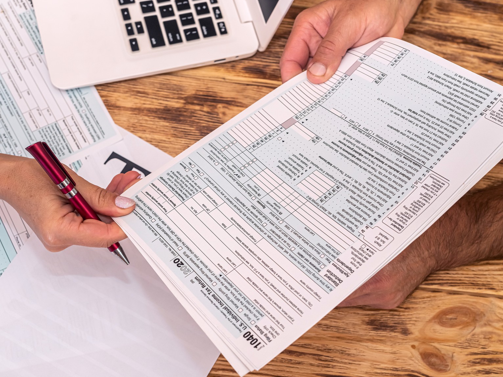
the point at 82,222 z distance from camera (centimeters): 41
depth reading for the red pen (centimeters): 41
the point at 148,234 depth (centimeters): 41
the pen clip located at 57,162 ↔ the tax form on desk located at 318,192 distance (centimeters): 21
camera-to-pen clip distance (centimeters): 40
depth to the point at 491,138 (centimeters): 42
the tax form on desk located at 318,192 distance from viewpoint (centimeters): 42
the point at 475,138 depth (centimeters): 43
